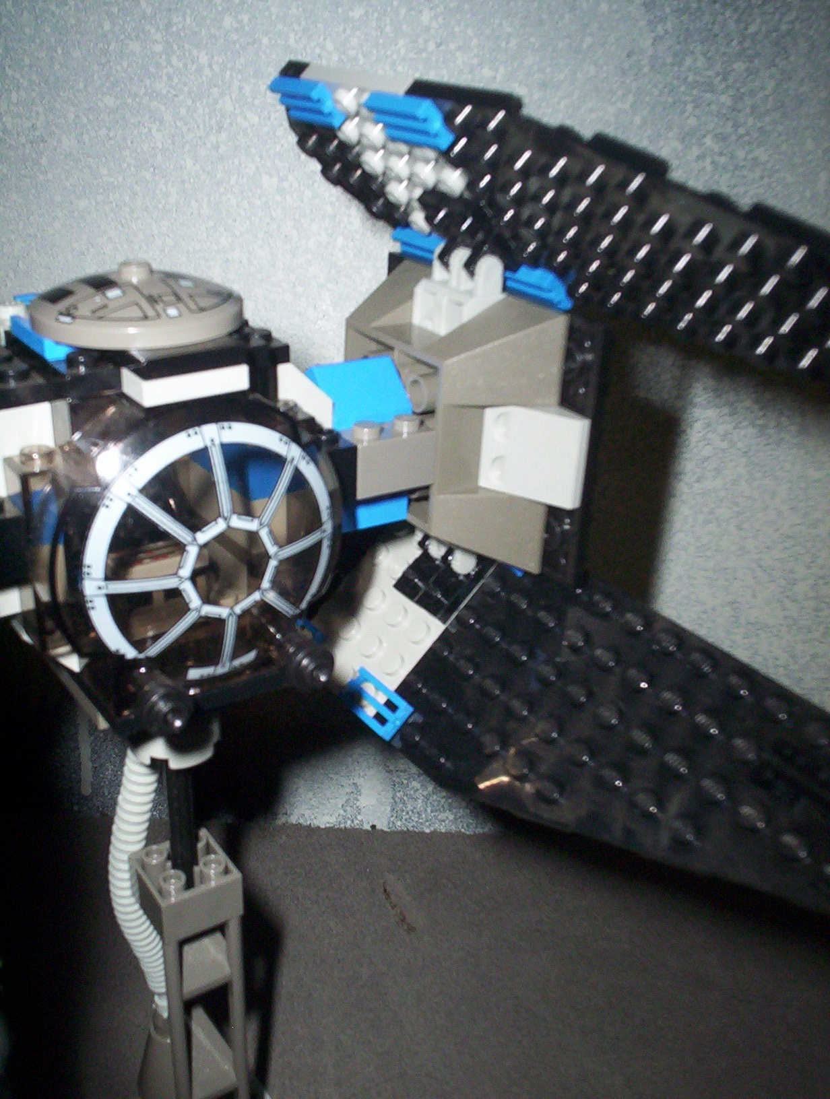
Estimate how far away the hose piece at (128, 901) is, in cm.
25.0
